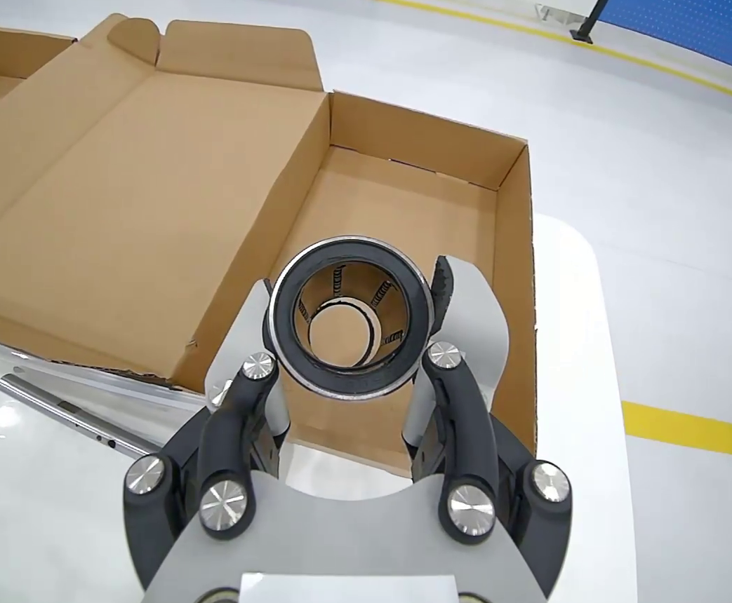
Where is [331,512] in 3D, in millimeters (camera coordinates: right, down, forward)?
(-7, 37, 63)

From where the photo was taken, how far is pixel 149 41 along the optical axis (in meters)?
0.336

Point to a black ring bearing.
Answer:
(281, 324)

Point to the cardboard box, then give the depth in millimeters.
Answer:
(106, 199), 257 millimeters

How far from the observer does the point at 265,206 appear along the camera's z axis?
0.853ft

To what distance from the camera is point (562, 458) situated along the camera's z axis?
0.265 metres

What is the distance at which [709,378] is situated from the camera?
1.032 m

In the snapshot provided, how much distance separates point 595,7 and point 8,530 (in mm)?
3036

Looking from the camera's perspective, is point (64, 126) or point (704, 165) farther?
point (704, 165)

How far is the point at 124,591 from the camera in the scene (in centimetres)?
19.7

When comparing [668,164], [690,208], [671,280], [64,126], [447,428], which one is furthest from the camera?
[668,164]

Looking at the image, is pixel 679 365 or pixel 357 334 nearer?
pixel 357 334

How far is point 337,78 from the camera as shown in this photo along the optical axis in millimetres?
1526

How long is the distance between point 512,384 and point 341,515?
208 millimetres

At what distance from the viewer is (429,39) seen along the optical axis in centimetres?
177.4

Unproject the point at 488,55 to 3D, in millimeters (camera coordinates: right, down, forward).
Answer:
(656, -1346, 1764)

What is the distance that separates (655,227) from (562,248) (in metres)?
1.337

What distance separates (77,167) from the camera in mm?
275

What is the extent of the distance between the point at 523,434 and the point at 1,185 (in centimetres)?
43.5
